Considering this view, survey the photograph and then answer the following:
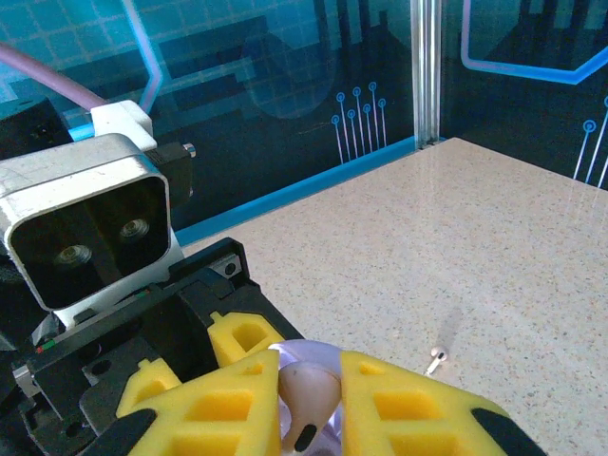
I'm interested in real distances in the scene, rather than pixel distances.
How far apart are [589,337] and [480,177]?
33.7 cm

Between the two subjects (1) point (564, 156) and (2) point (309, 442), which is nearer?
(2) point (309, 442)

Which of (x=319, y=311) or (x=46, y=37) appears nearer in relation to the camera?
(x=319, y=311)

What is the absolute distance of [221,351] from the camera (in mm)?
130

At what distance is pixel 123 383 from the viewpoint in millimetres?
115

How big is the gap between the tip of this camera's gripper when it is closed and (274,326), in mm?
46

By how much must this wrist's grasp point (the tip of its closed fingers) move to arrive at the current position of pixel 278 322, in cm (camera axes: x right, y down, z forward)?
(-1.1, -0.1, 4.5)

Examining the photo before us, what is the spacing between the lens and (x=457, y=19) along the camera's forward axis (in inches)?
26.36

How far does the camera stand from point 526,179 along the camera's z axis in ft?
1.985

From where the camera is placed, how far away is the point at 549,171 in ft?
2.004

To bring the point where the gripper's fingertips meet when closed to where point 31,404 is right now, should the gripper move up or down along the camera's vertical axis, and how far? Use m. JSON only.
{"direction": "down", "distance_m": 0.027}

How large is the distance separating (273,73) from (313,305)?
1.357ft

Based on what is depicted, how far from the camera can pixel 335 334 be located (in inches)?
16.68

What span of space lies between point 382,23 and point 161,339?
0.722m

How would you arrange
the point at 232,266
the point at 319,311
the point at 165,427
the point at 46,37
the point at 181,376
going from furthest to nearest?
the point at 46,37
the point at 319,311
the point at 232,266
the point at 181,376
the point at 165,427

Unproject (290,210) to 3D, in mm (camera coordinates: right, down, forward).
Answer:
(-27, -38, 662)

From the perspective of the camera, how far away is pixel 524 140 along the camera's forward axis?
2.089 feet

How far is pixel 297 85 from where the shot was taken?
0.675 metres

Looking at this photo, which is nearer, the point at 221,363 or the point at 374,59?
the point at 221,363

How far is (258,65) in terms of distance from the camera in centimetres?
62.8

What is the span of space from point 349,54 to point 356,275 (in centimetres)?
43.4

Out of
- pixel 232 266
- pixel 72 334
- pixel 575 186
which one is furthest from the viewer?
pixel 575 186

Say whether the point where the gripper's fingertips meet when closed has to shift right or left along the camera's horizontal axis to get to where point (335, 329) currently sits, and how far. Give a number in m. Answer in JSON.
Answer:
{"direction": "right", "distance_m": 0.034}

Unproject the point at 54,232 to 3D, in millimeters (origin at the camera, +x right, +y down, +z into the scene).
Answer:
(-64, 0, 93)

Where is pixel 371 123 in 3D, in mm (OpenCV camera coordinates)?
(140, -227, 781)

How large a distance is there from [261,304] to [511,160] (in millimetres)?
664

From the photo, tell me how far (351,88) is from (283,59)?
0.151 meters
